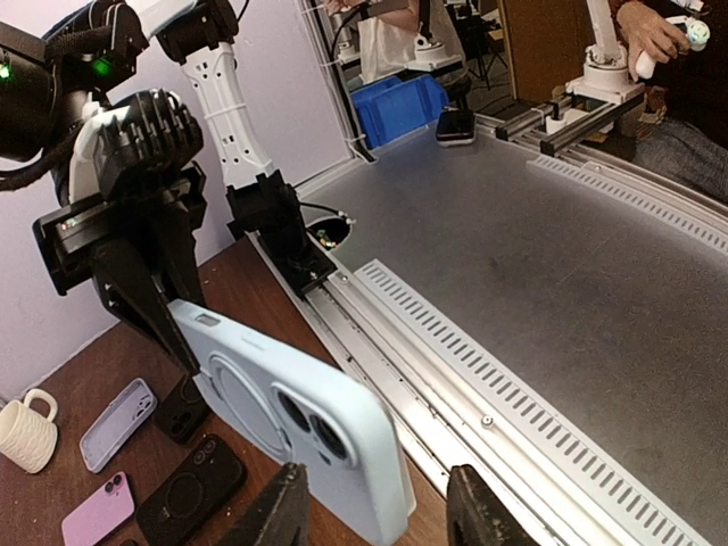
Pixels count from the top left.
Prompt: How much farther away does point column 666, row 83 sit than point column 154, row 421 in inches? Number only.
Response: 8.5

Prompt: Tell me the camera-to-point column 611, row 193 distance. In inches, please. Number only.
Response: 19.6

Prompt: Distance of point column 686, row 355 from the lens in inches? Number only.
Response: 11.7

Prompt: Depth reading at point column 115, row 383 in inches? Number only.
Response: 19.7

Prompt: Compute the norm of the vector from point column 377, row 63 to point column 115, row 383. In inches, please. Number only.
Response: 49.0

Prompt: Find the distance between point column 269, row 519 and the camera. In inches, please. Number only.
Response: 2.5

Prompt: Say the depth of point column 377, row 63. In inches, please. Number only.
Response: 47.2

